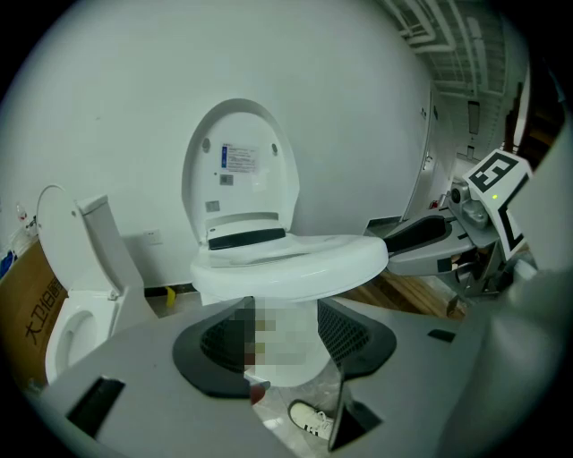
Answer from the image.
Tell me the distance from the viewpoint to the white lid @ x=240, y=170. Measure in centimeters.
~47.5 cm.

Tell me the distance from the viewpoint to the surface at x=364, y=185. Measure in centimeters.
~92.5 cm.

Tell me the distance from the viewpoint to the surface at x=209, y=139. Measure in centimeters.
~38.7 cm.

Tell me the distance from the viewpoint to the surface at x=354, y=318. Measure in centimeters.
~6.5 cm.

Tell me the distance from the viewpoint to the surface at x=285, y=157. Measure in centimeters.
~52.2 cm.

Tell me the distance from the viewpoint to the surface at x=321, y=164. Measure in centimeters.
~70.5 cm.

